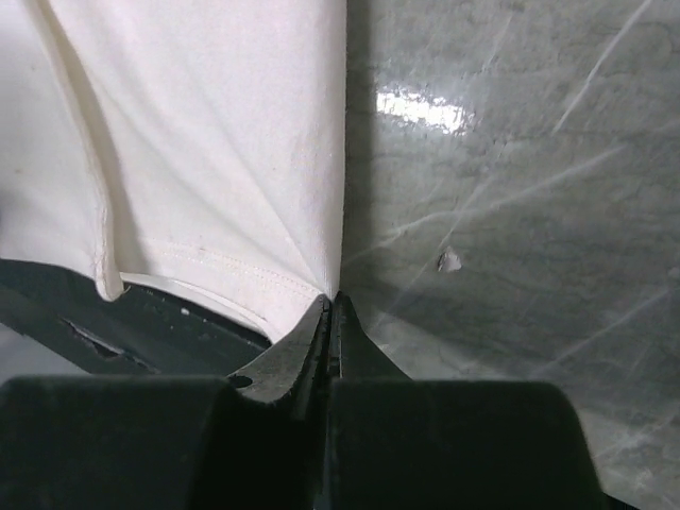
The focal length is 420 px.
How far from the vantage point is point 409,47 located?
4.28 inches

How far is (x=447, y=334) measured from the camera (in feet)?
0.48

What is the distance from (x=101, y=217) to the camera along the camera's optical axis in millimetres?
196

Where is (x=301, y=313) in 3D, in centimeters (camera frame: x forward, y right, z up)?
(16.7, -1.9, -2.4)

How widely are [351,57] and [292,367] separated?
8.6cm

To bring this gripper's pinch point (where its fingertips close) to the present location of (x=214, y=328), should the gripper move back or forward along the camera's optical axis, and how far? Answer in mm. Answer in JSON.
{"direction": "forward", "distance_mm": 65}

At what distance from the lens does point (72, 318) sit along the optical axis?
28.9cm

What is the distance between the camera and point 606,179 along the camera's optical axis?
0.334ft

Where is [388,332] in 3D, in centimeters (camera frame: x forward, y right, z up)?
(16.0, 1.5, -3.0)

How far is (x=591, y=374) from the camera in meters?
0.13

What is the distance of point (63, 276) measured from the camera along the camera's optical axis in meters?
0.27

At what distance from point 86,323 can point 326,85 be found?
0.840 feet

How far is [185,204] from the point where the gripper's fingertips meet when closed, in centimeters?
7.7

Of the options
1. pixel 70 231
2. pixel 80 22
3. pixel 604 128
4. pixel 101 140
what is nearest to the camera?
pixel 604 128

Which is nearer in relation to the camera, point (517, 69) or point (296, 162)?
point (517, 69)

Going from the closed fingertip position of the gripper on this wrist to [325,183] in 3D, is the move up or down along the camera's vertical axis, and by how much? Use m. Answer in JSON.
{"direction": "up", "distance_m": 0.040}

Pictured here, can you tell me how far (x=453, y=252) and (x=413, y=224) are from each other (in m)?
0.01

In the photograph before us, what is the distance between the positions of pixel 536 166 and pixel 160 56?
0.13 metres

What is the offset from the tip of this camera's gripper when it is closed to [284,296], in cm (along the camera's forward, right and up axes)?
(1.8, -2.0, 0.1)

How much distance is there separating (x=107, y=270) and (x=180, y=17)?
131mm

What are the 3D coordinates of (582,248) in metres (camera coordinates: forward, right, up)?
(0.112, 0.064, 0.001)

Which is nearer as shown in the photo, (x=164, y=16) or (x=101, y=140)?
(x=164, y=16)

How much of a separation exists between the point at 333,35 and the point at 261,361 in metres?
0.09

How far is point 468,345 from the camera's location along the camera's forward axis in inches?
5.73

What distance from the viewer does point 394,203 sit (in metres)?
0.13

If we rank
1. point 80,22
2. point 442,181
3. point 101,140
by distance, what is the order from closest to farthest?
point 442,181 → point 80,22 → point 101,140

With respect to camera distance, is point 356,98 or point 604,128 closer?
point 604,128
